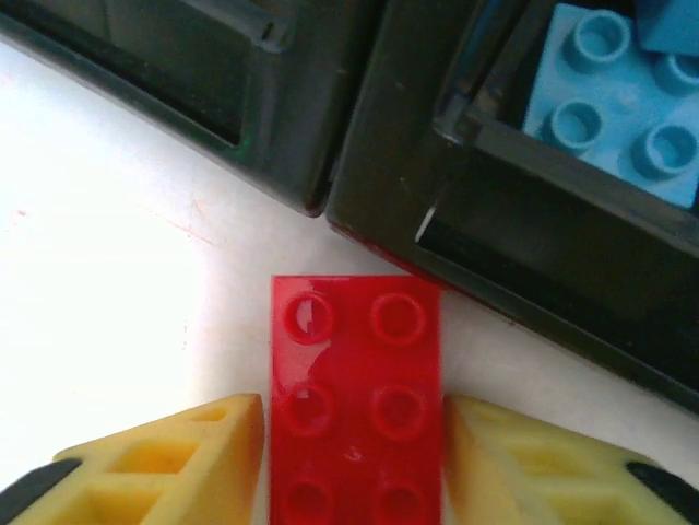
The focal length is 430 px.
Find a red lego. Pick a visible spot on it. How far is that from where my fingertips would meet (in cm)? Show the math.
Where the fingertips would meet: pixel (353, 416), depth ≈ 9.4 cm
Red lego: pixel (357, 380), depth ≈ 8.0 cm
Ahead = object depth - fingertip depth = 8.0 - 9.4 = -1.4 cm
Right of the fingertips ≈ 0.1 cm
Down from the fingertips ≈ -1.2 cm
Total distance = √(ahead² + right² + down²) = √((-1.4)² + 0.1² + (-1.2)²) = 1.8 cm
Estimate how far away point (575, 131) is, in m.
0.076
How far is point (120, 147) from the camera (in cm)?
10.8
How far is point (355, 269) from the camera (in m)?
0.100
